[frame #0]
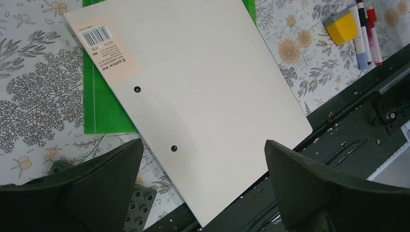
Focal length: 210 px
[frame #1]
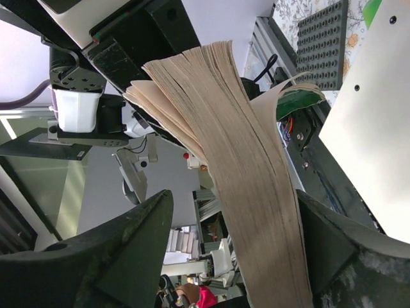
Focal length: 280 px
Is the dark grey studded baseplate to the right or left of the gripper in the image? Right.
